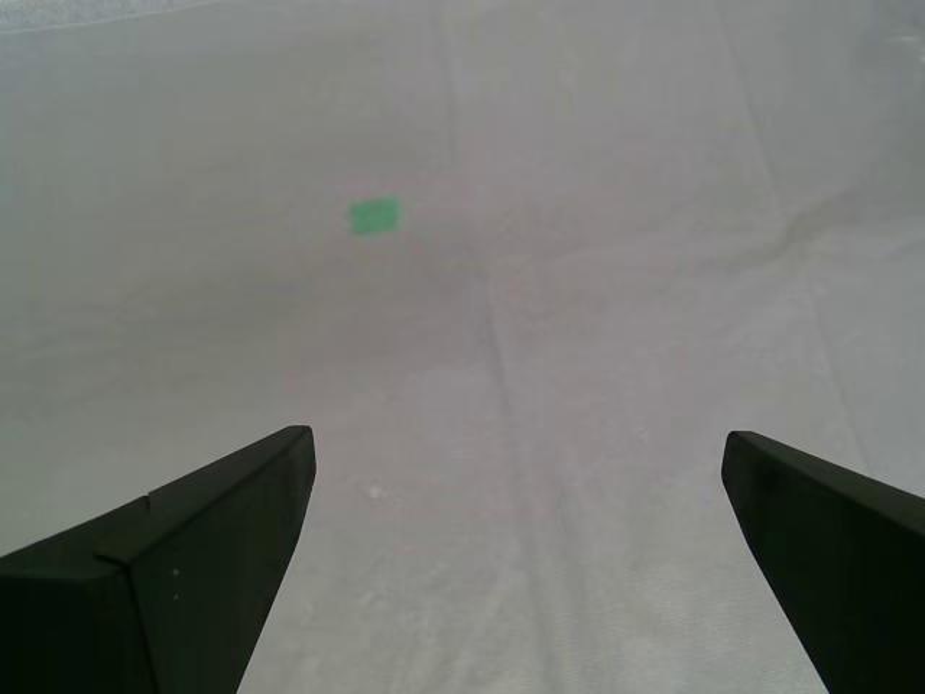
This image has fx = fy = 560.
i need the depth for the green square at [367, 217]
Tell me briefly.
The camera is 320 millimetres from the green square at [367, 217].
